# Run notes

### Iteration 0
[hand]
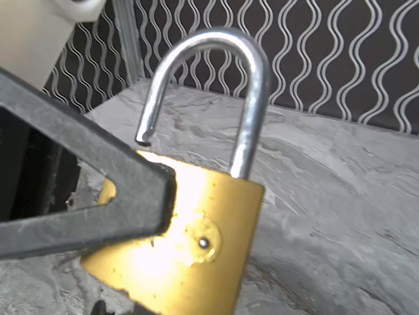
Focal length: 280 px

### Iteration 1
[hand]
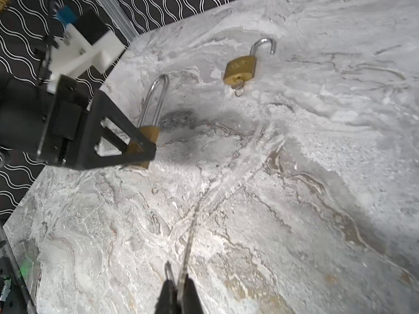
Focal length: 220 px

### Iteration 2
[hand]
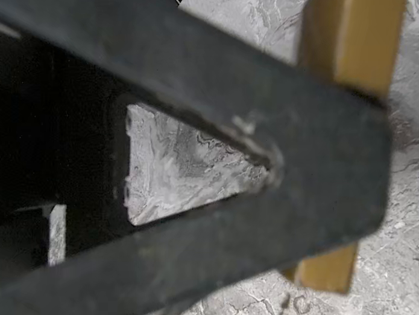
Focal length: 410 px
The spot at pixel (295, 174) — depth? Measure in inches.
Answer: 2.0 in.
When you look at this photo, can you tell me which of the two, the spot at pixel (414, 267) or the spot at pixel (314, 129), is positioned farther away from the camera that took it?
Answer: The spot at pixel (414, 267).
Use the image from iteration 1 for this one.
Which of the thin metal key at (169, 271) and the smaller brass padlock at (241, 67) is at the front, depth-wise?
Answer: The thin metal key.
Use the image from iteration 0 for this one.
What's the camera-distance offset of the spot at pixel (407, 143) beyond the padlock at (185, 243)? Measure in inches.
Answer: 17.3 in.
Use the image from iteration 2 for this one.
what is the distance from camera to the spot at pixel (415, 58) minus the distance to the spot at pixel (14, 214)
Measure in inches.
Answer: 7.4 in.
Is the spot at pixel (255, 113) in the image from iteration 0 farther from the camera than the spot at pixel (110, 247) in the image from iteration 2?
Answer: Yes.
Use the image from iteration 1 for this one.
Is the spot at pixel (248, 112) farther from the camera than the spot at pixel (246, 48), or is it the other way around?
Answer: The spot at pixel (246, 48).
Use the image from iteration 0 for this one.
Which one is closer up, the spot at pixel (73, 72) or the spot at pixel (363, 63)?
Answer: The spot at pixel (363, 63).
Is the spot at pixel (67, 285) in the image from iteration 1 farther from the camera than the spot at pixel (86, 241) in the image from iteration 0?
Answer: Yes.
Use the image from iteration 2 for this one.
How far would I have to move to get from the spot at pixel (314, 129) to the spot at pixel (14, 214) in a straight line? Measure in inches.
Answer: 3.3 in.
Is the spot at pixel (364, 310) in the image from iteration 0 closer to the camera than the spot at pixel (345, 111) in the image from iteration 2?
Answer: No.
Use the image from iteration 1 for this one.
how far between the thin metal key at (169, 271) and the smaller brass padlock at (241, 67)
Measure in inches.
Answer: 12.0 in.
